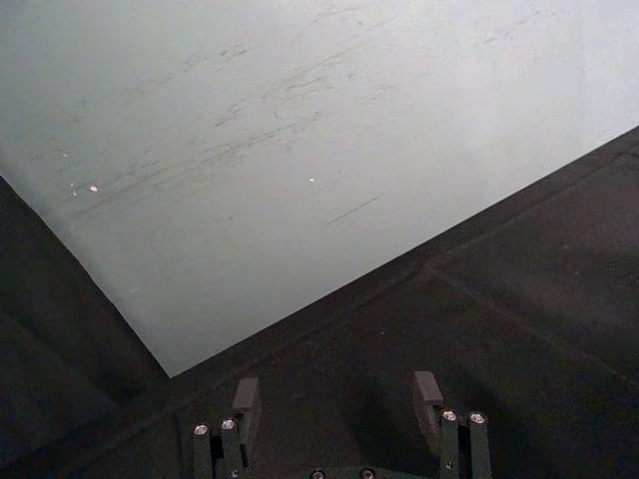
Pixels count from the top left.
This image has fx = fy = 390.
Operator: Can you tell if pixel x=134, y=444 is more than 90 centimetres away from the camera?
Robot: Nope
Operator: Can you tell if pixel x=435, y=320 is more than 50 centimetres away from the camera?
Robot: Nope
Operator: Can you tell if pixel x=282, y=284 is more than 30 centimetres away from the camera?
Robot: Yep
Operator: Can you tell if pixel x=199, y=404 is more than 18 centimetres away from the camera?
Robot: Yep
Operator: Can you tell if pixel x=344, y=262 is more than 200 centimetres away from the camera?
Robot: Nope
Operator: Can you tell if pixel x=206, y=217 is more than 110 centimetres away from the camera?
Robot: Nope
